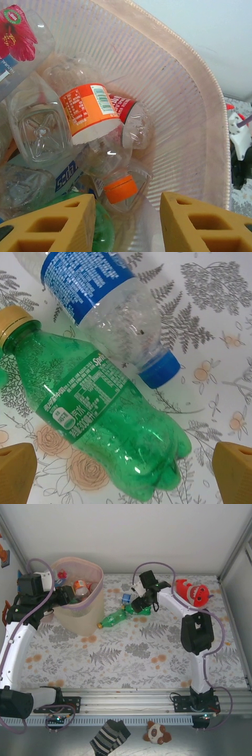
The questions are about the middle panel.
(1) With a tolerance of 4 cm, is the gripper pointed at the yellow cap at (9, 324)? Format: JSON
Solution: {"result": false}
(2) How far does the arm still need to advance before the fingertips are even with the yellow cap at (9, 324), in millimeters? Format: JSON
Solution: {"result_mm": 64}
